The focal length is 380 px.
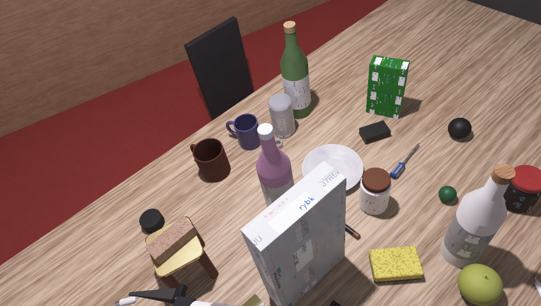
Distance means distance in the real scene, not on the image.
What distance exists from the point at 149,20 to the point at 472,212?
2554mm

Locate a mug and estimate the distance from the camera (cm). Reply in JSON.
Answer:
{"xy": [248, 136], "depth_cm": 105.2}

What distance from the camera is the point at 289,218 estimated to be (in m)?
0.588

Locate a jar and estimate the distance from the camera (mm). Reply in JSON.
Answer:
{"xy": [523, 189], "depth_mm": 804}

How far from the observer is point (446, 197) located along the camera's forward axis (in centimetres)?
88.3

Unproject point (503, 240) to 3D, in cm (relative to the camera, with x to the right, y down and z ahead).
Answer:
(51.1, 19.3, 83.1)

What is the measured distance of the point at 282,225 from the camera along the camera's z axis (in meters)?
0.582

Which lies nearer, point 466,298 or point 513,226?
point 466,298

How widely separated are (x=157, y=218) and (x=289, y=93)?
1.611ft

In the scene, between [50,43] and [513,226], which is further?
[50,43]

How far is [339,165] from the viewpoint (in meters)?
1.015

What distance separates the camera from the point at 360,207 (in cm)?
92.3

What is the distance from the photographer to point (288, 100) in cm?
102.9

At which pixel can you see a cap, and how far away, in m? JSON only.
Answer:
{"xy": [152, 220], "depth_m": 0.958}

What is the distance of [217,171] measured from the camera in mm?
1010

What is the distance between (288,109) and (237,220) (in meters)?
0.326

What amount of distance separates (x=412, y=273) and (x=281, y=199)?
37.1cm

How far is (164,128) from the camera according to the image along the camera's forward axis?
2551mm

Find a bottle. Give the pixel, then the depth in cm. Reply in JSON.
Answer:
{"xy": [272, 166], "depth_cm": 78.1}

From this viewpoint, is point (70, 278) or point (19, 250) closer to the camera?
point (70, 278)

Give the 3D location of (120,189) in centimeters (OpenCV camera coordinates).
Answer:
(-42.5, 10.4, 107.5)
